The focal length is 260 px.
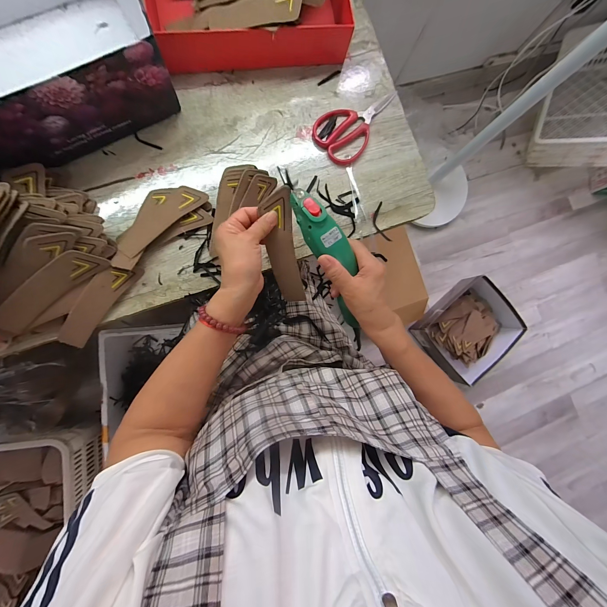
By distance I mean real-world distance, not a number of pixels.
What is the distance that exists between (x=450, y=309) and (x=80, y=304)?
3.600 ft

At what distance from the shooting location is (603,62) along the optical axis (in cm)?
112.0

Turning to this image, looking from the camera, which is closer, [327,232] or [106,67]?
[327,232]

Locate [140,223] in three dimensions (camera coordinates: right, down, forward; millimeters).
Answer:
(-265, -130, 427)

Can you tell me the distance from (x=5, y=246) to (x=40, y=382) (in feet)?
1.879

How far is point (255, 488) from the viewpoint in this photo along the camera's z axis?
7.32 inches

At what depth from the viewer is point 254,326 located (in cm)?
48.2

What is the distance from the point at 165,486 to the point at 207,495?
0.134ft

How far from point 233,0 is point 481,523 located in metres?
0.719

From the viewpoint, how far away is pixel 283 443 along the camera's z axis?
226mm

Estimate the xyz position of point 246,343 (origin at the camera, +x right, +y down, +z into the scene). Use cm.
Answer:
(-10.0, 7.0, 45.9)

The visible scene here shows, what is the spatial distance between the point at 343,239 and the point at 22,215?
410 mm

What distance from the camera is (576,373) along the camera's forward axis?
1.121 metres

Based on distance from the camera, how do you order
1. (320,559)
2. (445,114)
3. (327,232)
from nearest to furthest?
(320,559) < (327,232) < (445,114)

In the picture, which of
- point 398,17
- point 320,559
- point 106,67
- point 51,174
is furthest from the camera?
point 398,17

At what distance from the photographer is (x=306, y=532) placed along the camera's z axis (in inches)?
6.66

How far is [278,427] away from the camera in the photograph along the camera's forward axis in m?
0.208

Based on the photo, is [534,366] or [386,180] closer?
[386,180]

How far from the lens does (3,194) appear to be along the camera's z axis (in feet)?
1.031

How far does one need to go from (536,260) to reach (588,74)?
2.779 ft

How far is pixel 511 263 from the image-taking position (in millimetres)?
1131

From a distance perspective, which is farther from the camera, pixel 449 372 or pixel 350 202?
pixel 449 372

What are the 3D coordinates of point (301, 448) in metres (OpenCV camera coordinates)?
(-0.001, 0.125, 0.227)
